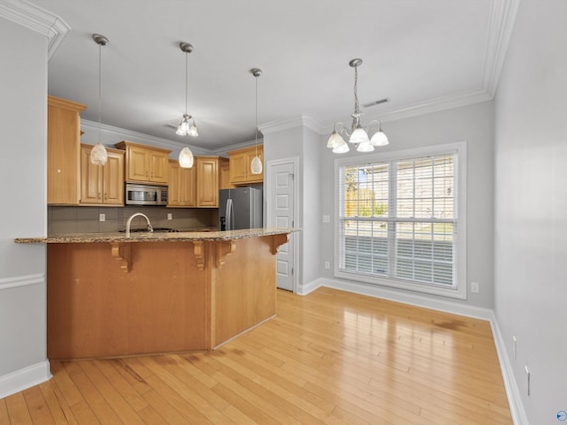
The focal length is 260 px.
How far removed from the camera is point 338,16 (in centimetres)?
194

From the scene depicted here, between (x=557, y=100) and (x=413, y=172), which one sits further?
(x=413, y=172)

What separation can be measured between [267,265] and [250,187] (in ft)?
6.41

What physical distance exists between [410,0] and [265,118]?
2540 millimetres

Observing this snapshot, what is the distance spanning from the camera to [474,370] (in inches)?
82.9

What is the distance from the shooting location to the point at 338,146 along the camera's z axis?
89.7 inches

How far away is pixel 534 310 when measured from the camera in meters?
1.35

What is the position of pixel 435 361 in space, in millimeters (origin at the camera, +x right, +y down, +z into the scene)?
(1310, 1288, 2229)

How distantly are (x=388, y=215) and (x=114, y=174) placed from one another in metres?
4.39

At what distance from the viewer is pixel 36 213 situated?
1.87 metres

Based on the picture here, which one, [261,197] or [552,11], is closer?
[552,11]

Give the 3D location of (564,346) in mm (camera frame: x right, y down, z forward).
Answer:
(1061, 509, 990)

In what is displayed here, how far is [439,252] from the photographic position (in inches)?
134

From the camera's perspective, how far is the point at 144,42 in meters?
2.21

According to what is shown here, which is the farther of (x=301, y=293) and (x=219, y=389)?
(x=301, y=293)

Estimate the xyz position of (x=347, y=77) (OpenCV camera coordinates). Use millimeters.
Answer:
(689, -1472, 2792)

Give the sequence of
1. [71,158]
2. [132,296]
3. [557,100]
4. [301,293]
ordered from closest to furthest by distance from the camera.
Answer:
[557,100]
[132,296]
[71,158]
[301,293]

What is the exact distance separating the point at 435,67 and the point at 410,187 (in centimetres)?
152

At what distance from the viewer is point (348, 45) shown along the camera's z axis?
2266 millimetres

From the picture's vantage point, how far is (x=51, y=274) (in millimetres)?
2035

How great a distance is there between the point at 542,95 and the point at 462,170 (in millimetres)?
2166

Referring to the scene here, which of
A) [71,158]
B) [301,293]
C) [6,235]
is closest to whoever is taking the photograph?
[6,235]

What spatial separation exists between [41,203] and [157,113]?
7.81 feet
